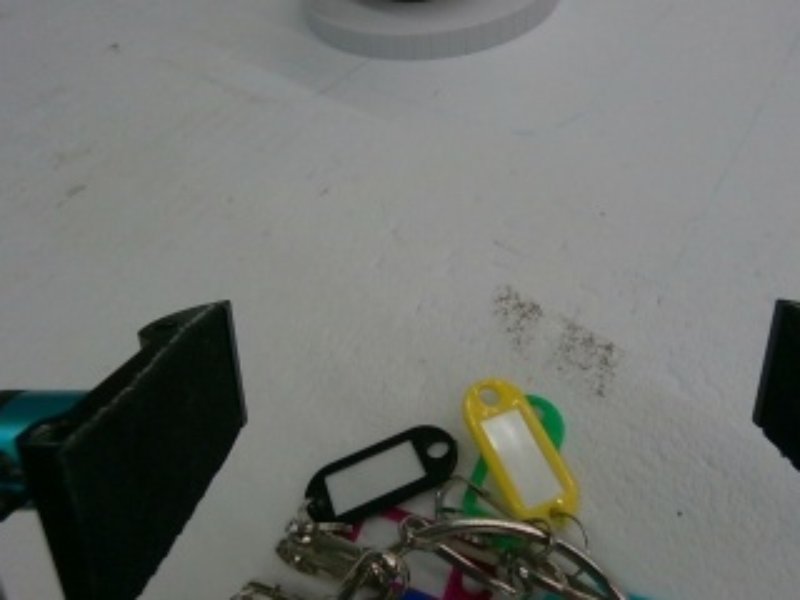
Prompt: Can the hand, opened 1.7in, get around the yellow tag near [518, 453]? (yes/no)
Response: yes

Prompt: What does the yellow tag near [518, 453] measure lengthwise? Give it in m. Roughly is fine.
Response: 0.05m

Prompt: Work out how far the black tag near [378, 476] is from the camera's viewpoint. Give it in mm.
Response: 162mm

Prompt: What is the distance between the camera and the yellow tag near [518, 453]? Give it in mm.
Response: 157mm

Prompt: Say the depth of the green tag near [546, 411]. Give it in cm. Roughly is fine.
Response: 17cm

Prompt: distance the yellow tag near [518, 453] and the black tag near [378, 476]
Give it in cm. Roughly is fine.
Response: 4cm

